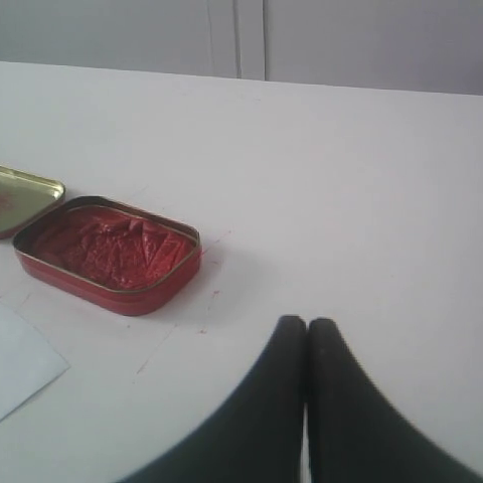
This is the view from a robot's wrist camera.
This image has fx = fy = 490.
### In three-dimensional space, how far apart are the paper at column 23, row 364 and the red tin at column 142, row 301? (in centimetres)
8 cm.

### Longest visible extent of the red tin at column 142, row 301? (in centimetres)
14 cm.

